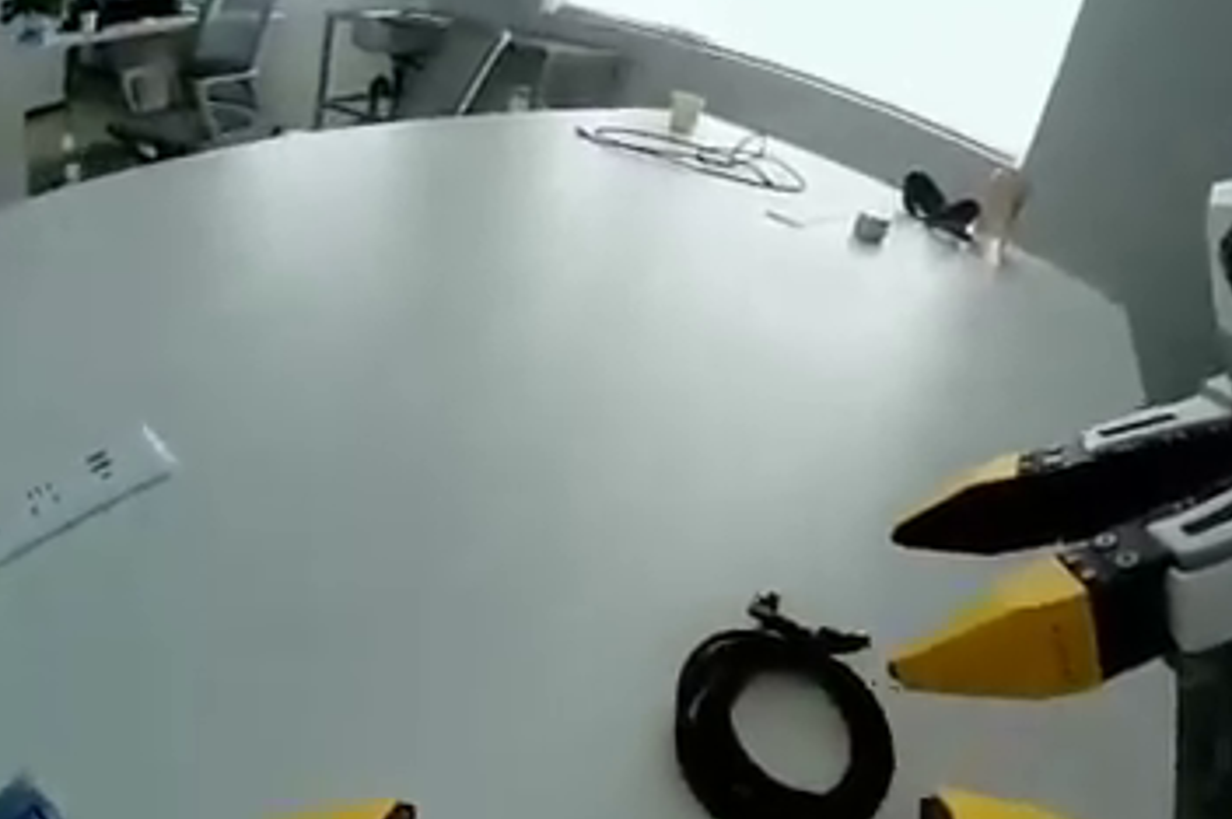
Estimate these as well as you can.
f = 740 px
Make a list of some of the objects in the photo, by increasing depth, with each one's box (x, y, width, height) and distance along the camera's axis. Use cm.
1. gray office chair: [392, 21, 231, 98]; 117.7 cm
2. black cable: [574, 126, 231, 70]; 132.1 cm

